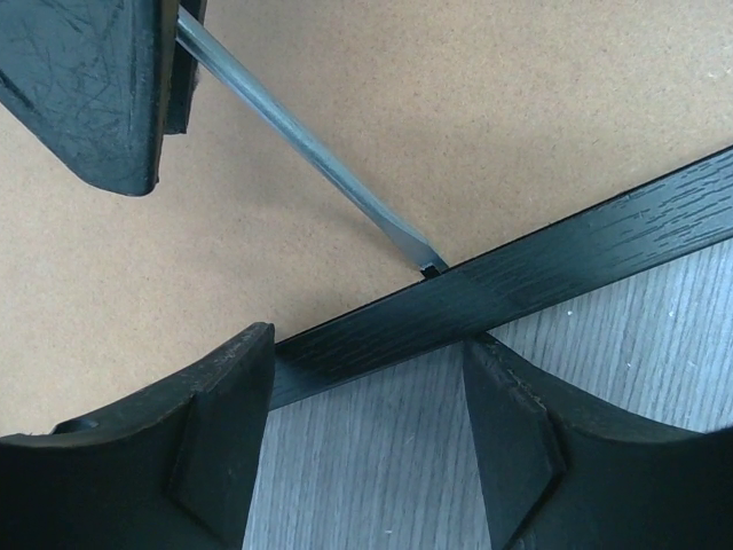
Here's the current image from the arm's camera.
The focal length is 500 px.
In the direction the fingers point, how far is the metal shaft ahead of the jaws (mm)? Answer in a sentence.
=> Measured along the approach axis, the fingertips are short of the metal shaft by 9 mm.
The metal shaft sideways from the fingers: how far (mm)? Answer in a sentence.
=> Compared with the fingertips, the metal shaft sits off to the side by 30 mm to the left.
